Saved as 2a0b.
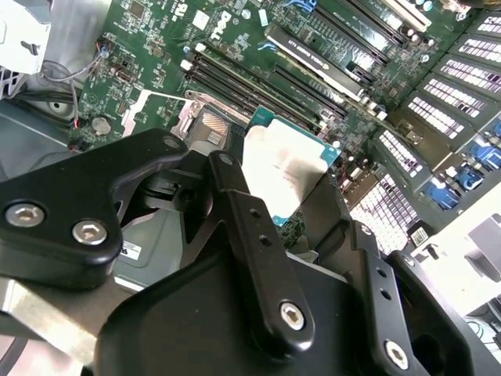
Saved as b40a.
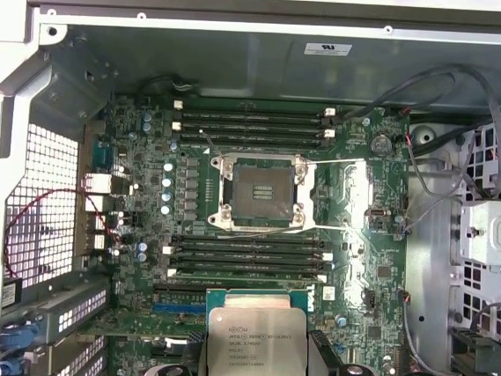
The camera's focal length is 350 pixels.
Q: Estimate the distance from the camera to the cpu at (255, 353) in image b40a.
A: About 14.2 centimetres
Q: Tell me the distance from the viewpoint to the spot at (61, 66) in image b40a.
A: About 21.9 centimetres
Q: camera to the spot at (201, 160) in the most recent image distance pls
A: About 33.9 centimetres
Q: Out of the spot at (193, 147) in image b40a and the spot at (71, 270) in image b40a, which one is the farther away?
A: The spot at (193, 147) in image b40a
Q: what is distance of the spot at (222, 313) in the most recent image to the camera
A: About 14.3 centimetres
